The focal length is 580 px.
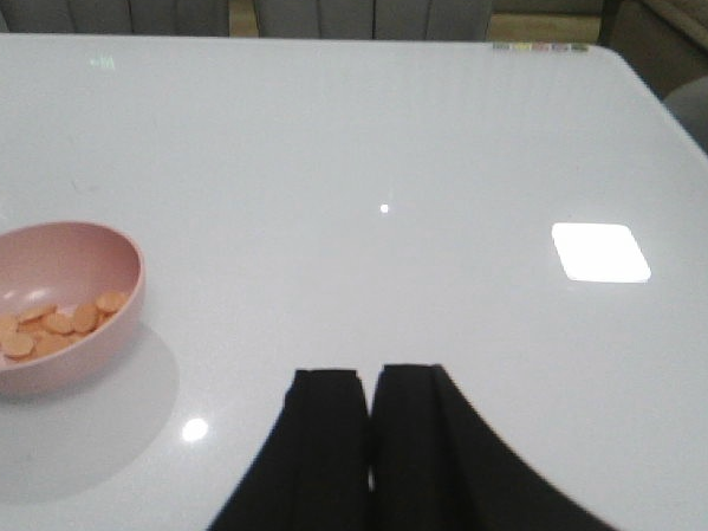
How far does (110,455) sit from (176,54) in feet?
1.994

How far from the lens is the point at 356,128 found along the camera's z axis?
0.640m

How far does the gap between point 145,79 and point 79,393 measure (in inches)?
18.83

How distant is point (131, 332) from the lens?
1.217ft

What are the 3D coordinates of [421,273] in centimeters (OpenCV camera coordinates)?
(5.4, 0.7, 46.3)

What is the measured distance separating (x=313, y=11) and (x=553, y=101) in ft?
2.257

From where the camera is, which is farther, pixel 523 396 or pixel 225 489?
pixel 523 396

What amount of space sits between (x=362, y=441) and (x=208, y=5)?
1264mm

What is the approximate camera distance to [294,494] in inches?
3.11

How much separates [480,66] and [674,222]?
1.180 ft

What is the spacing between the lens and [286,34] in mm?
1187

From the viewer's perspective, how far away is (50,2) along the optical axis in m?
1.226

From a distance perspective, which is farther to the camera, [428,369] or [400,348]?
[400,348]

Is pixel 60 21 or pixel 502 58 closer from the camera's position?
pixel 502 58

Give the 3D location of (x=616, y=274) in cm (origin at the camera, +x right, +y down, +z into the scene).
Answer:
(20.9, 0.7, 46.7)

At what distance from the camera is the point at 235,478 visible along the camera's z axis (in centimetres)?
33.1

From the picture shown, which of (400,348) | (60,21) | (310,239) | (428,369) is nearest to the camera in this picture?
(428,369)

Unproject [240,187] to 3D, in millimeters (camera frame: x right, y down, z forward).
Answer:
(-108, -74, 550)

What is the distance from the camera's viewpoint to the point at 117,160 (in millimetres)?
581

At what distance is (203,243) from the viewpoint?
486 millimetres

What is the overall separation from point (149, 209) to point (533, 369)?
13.75 inches

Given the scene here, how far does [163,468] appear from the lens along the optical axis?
33.5cm

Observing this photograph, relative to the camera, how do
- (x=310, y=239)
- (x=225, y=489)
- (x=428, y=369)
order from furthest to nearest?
(x=310, y=239) → (x=225, y=489) → (x=428, y=369)
